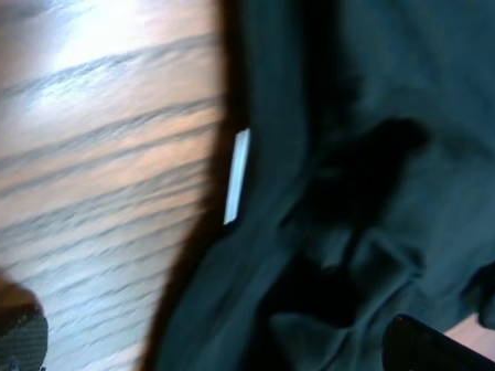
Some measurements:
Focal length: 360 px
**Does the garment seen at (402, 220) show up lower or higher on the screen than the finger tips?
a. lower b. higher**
b.

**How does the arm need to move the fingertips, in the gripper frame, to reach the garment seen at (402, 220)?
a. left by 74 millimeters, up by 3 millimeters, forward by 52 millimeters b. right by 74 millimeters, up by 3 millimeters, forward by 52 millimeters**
b.

